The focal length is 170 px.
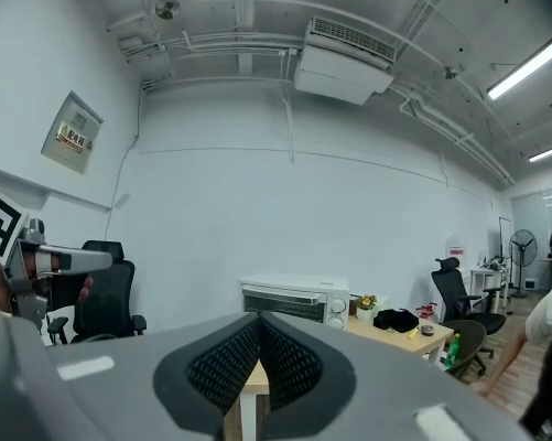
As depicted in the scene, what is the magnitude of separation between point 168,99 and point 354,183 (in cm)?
240.9

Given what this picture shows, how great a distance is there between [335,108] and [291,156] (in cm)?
97.8

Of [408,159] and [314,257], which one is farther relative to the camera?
[408,159]

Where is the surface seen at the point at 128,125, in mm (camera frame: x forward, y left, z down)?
(1301, 1579, -1086)

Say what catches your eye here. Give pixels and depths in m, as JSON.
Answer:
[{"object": "oven", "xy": [294, 296], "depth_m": 0.533}]

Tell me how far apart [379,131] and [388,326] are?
87.91 inches

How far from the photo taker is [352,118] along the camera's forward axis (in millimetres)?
1862

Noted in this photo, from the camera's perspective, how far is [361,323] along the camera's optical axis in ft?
2.432

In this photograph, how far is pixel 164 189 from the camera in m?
1.435

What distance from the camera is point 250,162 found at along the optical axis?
1.580 metres

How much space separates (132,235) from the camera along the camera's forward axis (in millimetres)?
1320

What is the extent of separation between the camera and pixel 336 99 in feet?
6.192

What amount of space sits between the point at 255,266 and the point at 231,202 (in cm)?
61.7

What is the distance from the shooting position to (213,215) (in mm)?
1449

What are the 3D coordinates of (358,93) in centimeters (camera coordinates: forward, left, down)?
(153.2, -93.0, -141.3)

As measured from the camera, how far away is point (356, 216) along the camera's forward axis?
1.629 metres

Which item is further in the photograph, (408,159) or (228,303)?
(408,159)
